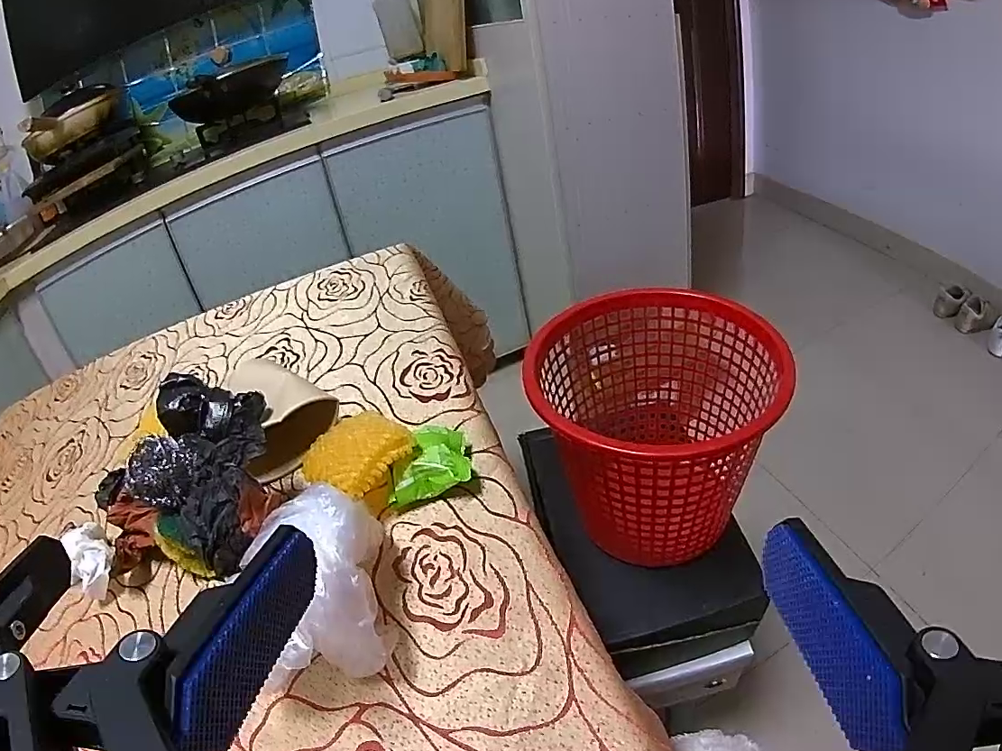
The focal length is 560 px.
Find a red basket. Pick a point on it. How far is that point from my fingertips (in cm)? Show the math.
Where the fingertips would meet: pixel (543, 529), depth ~ 12.9 cm
Red basket: pixel (661, 391), depth ~ 53.5 cm
Ahead = object depth - fingertip depth = 53.5 - 12.9 = 40.6 cm
Right of the fingertips ~ 11.8 cm
Down from the fingertips ~ -2.2 cm
Total distance = sqrt(ahead**2 + right**2 + down**2) = sqrt(40.6**2 + 11.8**2 + (-2.2)**2) = 42.3 cm
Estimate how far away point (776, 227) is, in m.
2.05
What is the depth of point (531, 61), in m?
0.88
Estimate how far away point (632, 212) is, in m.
1.11
